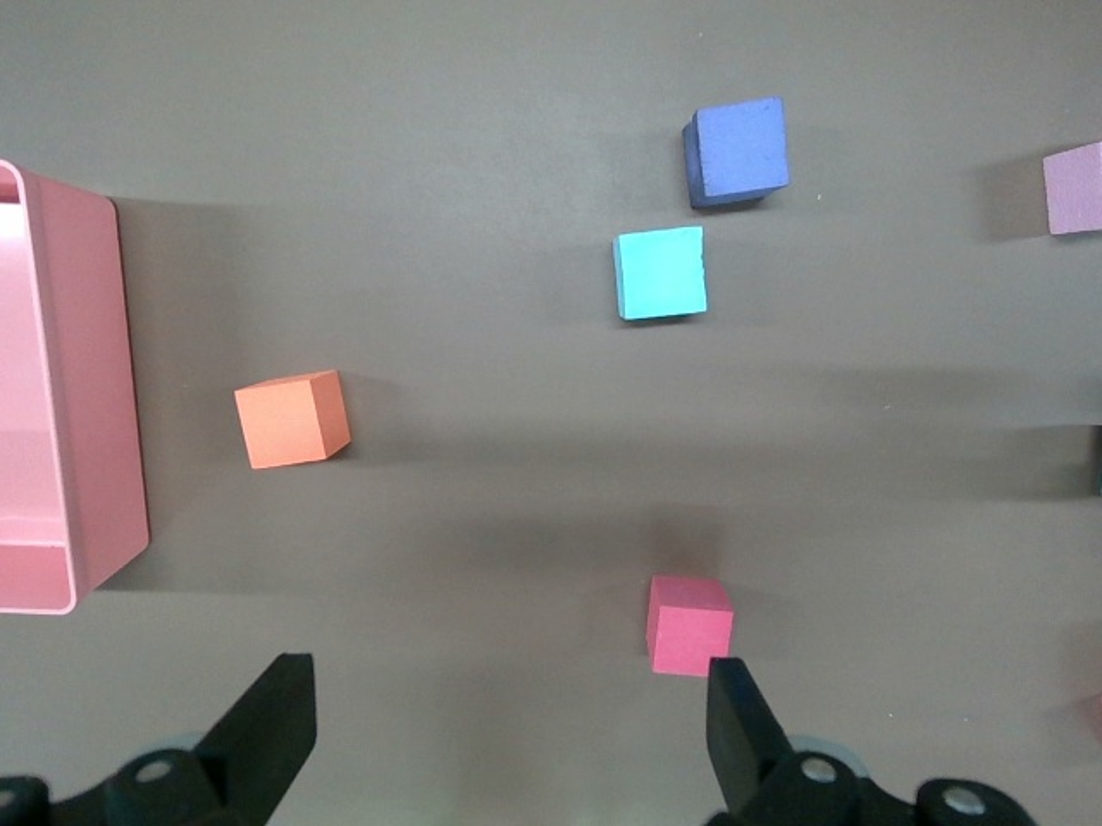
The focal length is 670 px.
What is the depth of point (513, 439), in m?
0.56
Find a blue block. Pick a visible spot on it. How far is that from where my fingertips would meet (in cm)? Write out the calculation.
Where the fingertips would meet: pixel (514, 672), depth ≈ 16.4 cm
Blue block: pixel (660, 262), depth ≈ 47.1 cm
Ahead = object depth − fingertip depth = 47.1 − 16.4 = 30.7 cm
Right of the fingertips ≈ 8.4 cm
Down from the fingertips ≈ -17.4 cm
Total distance = √(ahead² + right² + down²) = √(30.7² + 8.4² + (-17.4)²) = 36.3 cm
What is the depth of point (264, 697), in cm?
12.7
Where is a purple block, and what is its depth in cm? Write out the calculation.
Pixel: (1073, 172)
Opposite edges: (1072, 150), (1072, 231)
Size in pixels = 231 − 150 = 81 px
True size ≈ 5.7 cm
Distance = focal length × true size ÷ size in pixels = 670 × 5.7 ÷ 81 = 47.1 cm
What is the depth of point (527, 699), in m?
0.60
